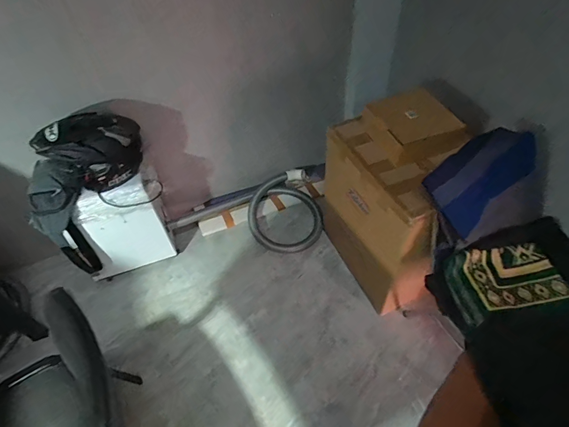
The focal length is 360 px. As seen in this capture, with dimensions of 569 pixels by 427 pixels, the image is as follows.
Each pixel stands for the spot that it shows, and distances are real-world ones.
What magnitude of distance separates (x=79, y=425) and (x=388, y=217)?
106.1 centimetres

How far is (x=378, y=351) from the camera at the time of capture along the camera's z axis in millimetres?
1475

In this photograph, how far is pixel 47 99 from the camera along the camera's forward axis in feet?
4.72

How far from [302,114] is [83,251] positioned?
49.90 inches

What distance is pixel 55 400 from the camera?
36.06 inches

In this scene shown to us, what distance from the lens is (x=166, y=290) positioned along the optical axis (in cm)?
170.6

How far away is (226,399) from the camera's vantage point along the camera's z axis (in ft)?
4.69

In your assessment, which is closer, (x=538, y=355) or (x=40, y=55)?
(x=538, y=355)

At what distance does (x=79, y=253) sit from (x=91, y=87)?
2.276 ft

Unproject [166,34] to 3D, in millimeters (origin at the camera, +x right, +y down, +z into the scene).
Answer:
(-477, -721, 1441)

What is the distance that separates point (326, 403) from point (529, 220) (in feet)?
3.22

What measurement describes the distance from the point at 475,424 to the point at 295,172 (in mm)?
1787

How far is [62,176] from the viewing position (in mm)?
1314

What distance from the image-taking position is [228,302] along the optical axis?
5.296 feet

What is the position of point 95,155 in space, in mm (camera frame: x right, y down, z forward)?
(-686, -209, 1292)

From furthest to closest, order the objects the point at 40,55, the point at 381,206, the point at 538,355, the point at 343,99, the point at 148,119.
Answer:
1. the point at 343,99
2. the point at 148,119
3. the point at 40,55
4. the point at 381,206
5. the point at 538,355

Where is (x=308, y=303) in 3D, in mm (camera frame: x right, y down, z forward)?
(102, 386, 1536)

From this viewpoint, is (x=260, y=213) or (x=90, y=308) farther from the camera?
(x=260, y=213)

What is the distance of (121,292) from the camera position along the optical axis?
1689 mm

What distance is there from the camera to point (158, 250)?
5.533 ft

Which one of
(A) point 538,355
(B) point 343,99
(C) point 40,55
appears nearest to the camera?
(A) point 538,355

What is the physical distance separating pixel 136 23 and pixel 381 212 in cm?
119.5

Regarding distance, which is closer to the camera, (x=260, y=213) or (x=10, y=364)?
(x=10, y=364)
